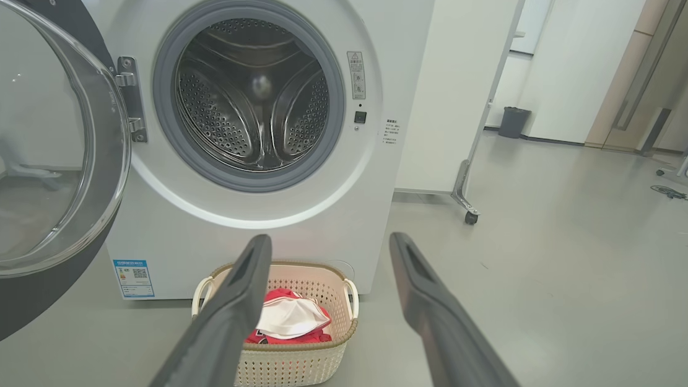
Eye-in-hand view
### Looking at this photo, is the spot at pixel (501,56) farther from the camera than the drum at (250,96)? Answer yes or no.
yes

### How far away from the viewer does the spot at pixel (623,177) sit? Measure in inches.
94.1 in

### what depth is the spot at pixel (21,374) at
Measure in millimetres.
444 mm

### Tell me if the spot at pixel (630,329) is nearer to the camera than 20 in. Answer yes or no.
no

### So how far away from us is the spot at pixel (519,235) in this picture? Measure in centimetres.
123.1 cm

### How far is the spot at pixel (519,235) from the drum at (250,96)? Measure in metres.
1.125 m

